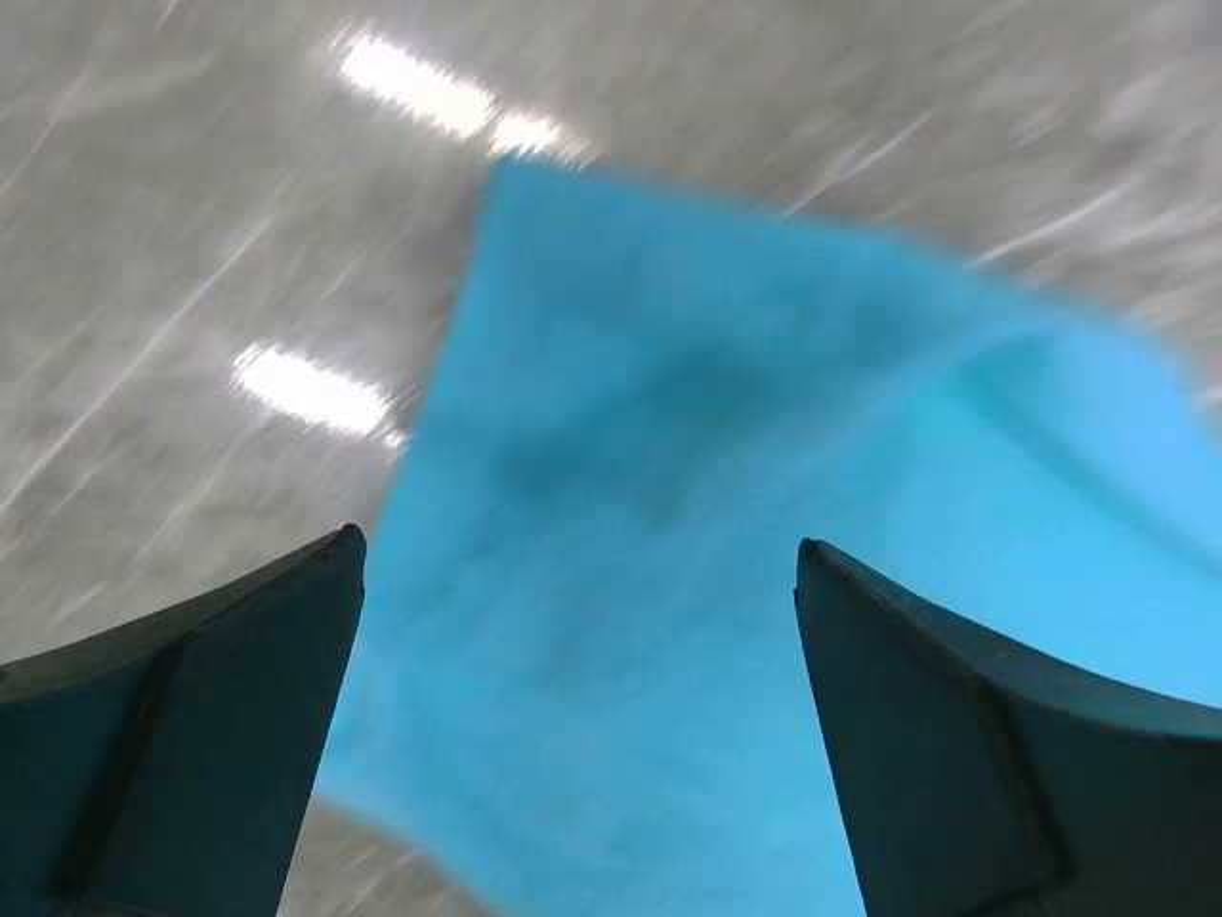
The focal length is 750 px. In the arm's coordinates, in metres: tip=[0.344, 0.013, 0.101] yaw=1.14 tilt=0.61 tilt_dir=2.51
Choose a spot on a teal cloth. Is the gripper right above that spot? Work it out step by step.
Teal cloth: at (684, 386)
Going straight down, the gripper lands at: (551, 437)
Offset right in the picture ≈ 0.042 m
Offset up in the picture ≈ 0.016 m
Picture right, in the arm's axes = (cos(yaw), sin(yaw)) = (cos(1.14), sin(1.14)) = (0.418, 0.909)
Picture up, in the arm's axes = (-sin(yaw), cos(yaw)) = (-0.909, 0.418)
Move = offset right × picture right + offset up × picture up = 0.042 × (0.418, 0.909) + 0.016 × (-0.909, 0.418) = (0.003, 0.045) m
New position = tip + move = (0.344, 0.013) + (0.003, 0.045) = (0.347, 0.058) m
Length of the move = √(0.003² + 0.045²) = 0.045 m
Lined up (within 0.02 m)? 0.045 ≥ 0.02, so no
